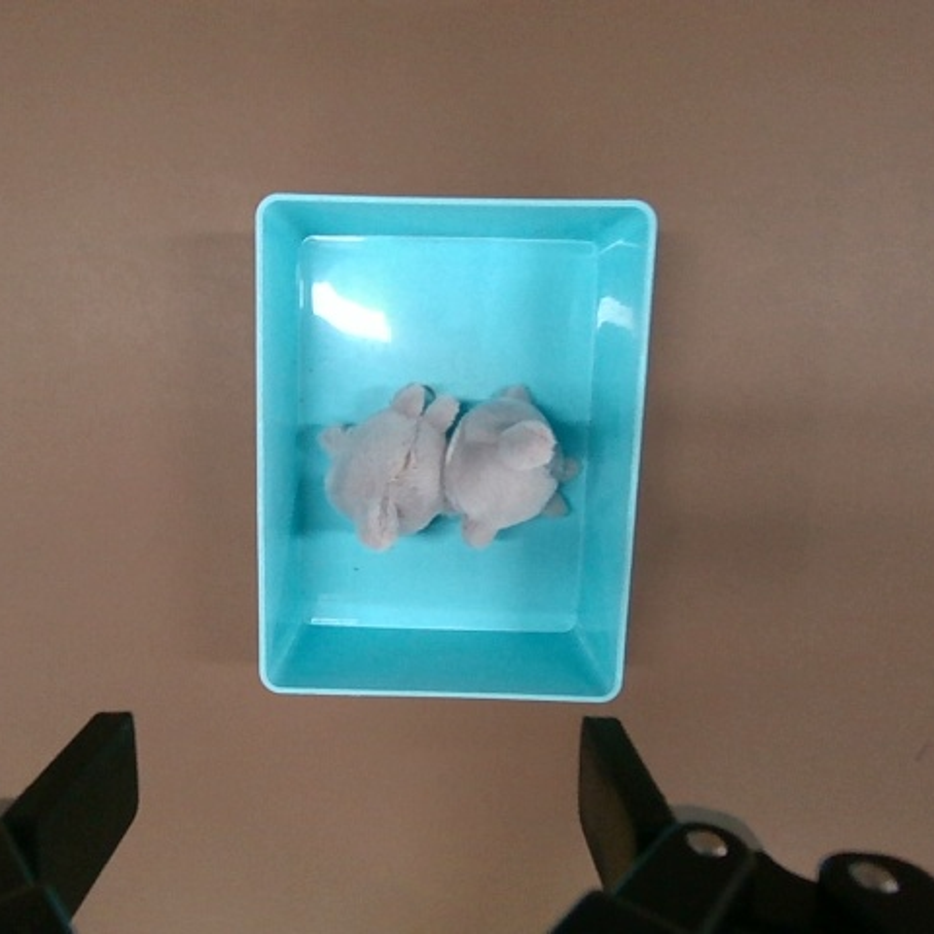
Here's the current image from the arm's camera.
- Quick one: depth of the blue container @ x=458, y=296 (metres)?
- around 0.56 metres
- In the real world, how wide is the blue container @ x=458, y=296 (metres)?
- around 0.24 metres
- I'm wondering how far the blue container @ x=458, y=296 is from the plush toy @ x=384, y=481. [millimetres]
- around 153 millimetres
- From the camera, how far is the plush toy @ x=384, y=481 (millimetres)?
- around 512 millimetres
